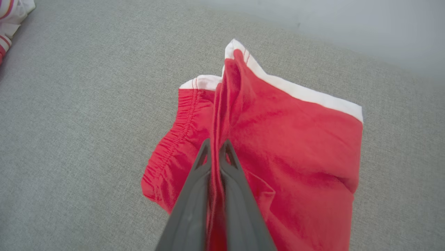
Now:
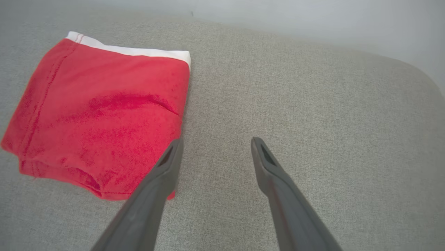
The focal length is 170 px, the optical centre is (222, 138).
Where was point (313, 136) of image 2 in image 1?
out of view
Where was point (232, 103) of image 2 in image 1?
[386, 174]
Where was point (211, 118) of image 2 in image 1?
[360, 191]
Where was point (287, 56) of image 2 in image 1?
out of view
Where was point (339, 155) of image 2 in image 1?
out of view
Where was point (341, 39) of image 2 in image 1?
out of view
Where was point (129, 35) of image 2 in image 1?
[251, 54]
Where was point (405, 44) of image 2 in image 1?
out of view
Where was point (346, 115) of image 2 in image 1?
out of view
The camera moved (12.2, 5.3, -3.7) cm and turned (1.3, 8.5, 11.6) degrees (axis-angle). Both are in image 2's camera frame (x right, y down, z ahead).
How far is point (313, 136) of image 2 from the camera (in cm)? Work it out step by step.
Same point in image 1: out of view, so can't triangulate
Estimated depth: about 20.3 cm
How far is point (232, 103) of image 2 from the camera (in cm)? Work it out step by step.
Same point in image 1: (386, 174)
Lens distortion: too large to triangulate
Estimated depth: about 21.2 cm
